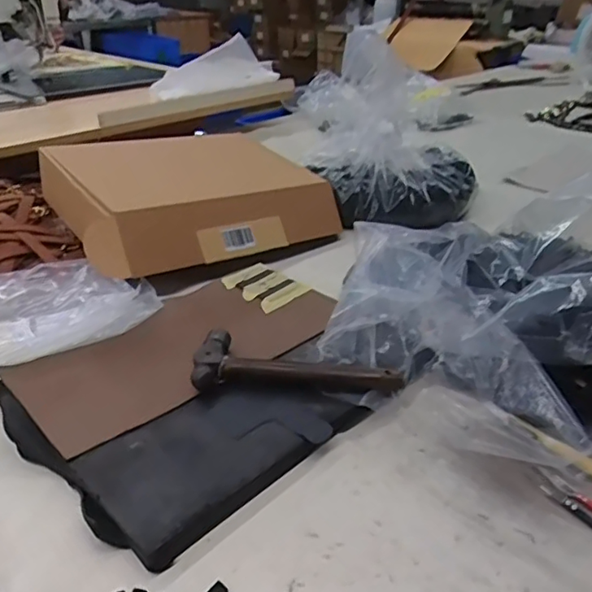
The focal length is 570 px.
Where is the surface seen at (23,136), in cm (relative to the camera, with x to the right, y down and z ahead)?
(-62.2, -36.5, 129.4)

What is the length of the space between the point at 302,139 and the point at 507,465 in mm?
1194

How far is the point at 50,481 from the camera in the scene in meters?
0.460

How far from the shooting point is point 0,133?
1.285 m

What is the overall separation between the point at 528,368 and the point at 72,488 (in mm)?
413

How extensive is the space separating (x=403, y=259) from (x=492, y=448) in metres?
0.232

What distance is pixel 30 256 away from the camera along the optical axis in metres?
0.769

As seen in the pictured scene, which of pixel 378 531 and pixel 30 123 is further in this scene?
pixel 30 123

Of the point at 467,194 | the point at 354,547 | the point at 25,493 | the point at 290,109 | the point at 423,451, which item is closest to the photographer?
the point at 354,547

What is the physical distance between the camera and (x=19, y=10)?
1.621 m

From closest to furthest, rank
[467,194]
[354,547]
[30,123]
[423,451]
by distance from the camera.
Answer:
1. [354,547]
2. [423,451]
3. [467,194]
4. [30,123]

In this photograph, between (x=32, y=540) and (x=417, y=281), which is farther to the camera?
(x=417, y=281)

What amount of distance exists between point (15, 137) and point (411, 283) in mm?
1067

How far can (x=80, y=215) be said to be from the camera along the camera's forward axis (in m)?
0.771

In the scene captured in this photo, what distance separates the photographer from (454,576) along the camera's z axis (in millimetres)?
385

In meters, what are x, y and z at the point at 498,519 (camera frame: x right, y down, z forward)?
(0.155, 0.171, 0.435)

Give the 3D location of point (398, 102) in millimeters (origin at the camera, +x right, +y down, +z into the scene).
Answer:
(189, -360, 1050)

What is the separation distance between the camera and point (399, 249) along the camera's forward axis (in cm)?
63.8

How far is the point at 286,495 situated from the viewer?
444mm

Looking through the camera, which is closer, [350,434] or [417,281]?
[350,434]

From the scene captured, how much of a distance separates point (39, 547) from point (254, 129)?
1450mm

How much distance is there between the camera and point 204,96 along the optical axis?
4.479 ft

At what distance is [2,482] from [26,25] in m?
1.613
